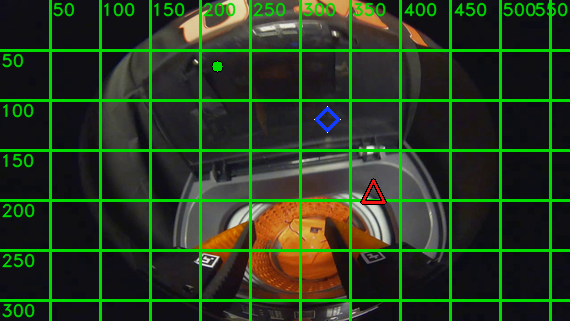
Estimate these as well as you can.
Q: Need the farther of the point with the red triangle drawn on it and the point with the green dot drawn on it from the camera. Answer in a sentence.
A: The point with the red triangle drawn on it is further away.
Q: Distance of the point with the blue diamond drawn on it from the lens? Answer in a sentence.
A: I'd estimate 6.5 inches.
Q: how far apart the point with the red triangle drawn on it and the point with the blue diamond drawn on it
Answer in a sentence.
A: That's roughly 5.8 inches.
